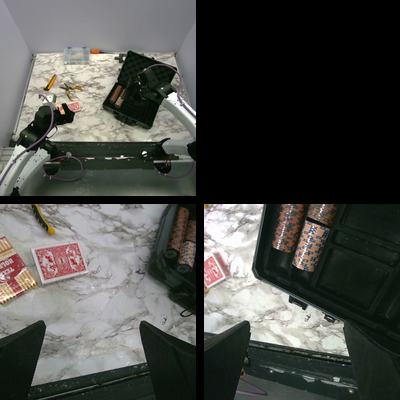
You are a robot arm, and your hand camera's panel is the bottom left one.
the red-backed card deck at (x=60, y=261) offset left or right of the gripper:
Left: 6.4 cm
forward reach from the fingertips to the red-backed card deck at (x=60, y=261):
16.2 cm
